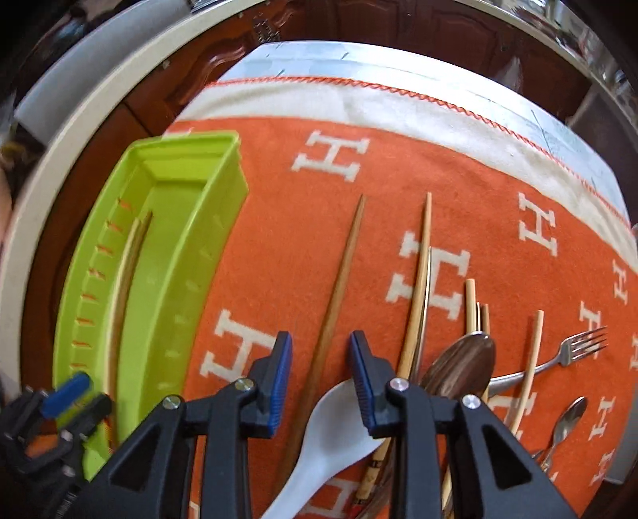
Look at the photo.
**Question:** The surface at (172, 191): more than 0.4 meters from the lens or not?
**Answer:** no

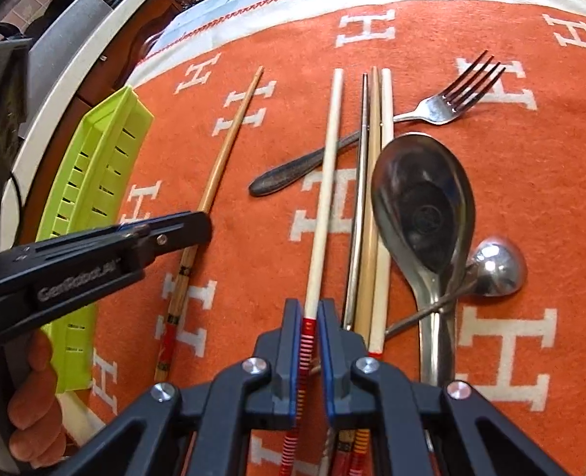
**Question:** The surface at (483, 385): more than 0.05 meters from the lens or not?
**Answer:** yes

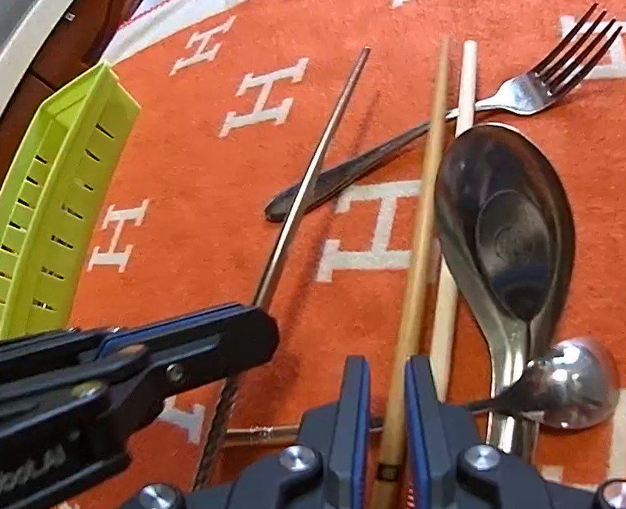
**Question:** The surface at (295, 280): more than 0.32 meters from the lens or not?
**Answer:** no

